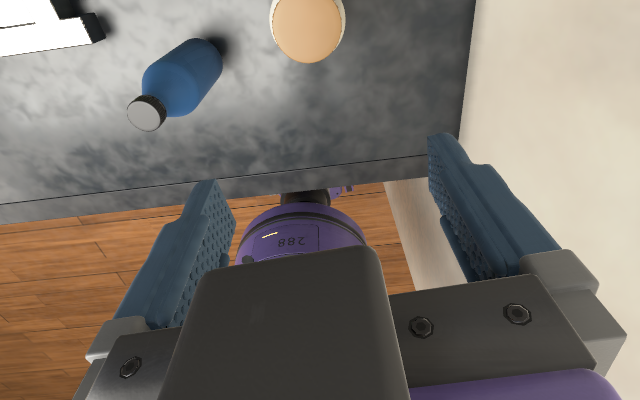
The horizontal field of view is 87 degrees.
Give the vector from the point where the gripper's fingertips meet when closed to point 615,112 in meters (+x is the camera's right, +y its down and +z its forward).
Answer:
(0.231, -0.061, 0.109)

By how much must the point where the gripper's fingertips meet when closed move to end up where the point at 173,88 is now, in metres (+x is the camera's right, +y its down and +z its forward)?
(-0.166, -0.117, 0.222)

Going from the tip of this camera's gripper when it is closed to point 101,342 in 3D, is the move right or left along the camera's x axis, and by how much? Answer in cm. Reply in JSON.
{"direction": "left", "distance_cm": 6.0}

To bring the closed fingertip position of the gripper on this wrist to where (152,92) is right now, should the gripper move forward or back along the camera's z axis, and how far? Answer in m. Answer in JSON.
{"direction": "forward", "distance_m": 0.206}

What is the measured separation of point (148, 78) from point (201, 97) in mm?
65

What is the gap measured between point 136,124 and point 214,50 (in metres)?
0.208

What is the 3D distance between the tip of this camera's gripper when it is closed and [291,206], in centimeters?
64.6

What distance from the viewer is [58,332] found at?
8.207 ft

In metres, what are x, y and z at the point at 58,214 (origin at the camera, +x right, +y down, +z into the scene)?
(-0.533, 0.030, 0.692)

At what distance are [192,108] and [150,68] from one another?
6.1 centimetres

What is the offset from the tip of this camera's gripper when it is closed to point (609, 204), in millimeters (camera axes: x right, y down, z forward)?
(240, 12, 125)

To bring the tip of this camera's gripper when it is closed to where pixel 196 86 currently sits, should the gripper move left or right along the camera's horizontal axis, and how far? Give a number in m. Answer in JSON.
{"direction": "left", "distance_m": 0.151}

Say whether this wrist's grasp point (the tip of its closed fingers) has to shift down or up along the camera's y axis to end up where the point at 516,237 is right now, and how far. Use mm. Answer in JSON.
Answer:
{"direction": "down", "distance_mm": 18}

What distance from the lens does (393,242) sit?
2.022 metres

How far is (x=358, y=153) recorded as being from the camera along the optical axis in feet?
2.046

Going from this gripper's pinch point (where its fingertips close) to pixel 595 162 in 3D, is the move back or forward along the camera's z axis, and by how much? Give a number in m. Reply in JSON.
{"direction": "forward", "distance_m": 0.136}

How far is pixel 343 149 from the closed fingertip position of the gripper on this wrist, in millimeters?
470

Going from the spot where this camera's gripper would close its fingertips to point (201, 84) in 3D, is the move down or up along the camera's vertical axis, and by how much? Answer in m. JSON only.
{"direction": "up", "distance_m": 0.136}

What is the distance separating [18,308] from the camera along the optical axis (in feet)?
7.644

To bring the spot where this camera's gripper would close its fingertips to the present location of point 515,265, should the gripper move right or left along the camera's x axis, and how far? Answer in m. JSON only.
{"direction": "right", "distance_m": 0.047}
